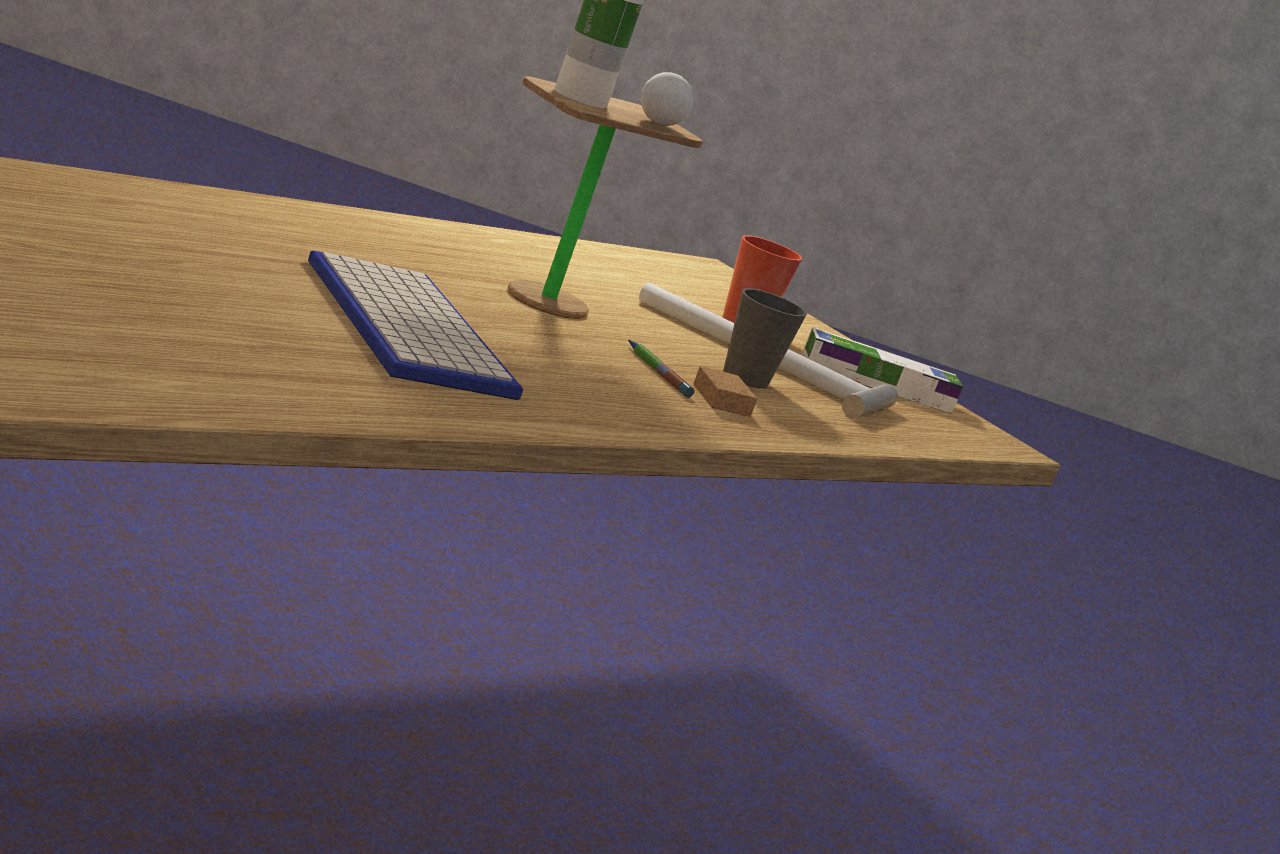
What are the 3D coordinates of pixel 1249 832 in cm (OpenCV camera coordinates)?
(97.0, 64.6, 300.2)

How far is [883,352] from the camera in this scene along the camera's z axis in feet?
7.437

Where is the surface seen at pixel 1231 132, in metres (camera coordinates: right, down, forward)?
(1.629, -0.811, 5.192)

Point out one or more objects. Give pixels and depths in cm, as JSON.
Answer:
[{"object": "box", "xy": [725, 391], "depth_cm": 193.1}, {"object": "marker", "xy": [662, 369], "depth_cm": 197.3}]

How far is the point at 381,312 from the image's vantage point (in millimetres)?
1798

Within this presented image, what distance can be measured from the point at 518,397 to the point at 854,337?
3.678 m

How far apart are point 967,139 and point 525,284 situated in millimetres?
3321

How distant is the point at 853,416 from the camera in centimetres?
208.1

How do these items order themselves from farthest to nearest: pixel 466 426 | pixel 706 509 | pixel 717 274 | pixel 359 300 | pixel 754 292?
1. pixel 706 509
2. pixel 717 274
3. pixel 754 292
4. pixel 359 300
5. pixel 466 426

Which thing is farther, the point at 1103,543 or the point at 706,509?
the point at 1103,543

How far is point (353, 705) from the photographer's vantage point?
7.858 ft

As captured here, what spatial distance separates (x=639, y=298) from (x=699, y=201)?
3062 mm

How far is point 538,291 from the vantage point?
6.883 ft

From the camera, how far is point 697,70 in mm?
5143

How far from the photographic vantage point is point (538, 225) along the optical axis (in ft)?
17.316

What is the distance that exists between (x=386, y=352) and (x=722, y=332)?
1.941 feet

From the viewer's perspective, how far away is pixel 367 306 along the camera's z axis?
1793mm
